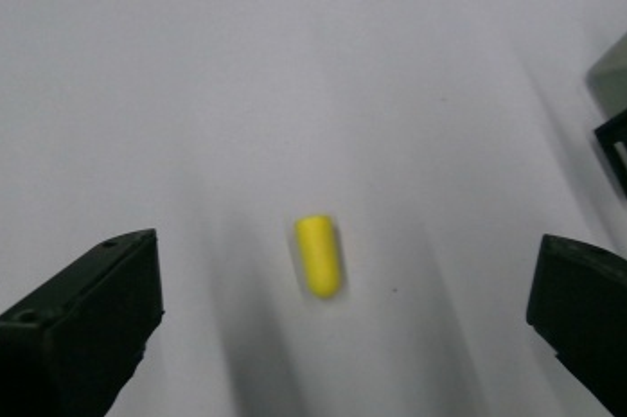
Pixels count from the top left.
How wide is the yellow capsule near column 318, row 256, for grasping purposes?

1.2 cm

